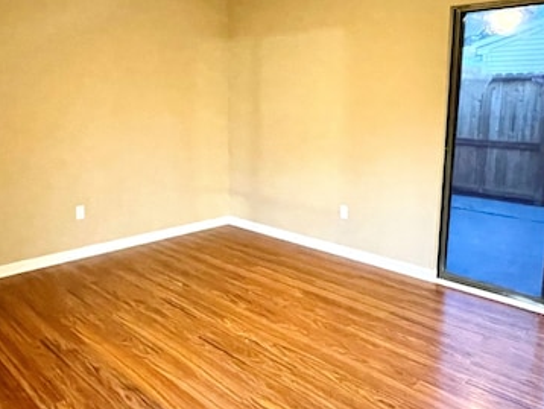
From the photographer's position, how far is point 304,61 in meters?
4.28

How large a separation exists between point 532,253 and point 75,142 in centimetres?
363

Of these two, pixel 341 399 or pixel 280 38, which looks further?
pixel 280 38

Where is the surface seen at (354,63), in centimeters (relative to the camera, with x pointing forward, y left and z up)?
(391, -70, 120)

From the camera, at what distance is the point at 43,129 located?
146 inches

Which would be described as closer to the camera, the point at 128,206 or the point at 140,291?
the point at 140,291

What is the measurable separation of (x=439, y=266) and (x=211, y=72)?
2.91 meters

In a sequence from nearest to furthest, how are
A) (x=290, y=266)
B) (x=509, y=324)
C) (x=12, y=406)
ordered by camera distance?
(x=12, y=406), (x=509, y=324), (x=290, y=266)

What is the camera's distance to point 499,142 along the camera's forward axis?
3.35 metres

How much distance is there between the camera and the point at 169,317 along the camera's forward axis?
307 cm

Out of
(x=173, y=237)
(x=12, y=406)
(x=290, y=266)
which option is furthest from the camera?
(x=173, y=237)

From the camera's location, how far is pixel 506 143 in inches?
131

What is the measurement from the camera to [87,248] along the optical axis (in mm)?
4170

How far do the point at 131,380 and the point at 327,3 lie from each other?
330 cm

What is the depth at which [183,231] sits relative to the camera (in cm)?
489

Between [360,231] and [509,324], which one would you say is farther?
[360,231]

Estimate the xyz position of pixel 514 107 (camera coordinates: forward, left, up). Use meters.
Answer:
(3.25, -1.68, 0.68)

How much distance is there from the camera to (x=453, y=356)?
265 centimetres

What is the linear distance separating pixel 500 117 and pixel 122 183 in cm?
318

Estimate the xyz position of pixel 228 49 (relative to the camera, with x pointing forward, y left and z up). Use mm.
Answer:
(4929, 466, 1670)

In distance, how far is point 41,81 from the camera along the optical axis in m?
3.62

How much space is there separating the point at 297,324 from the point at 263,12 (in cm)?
307

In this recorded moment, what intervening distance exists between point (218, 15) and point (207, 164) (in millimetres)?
1563
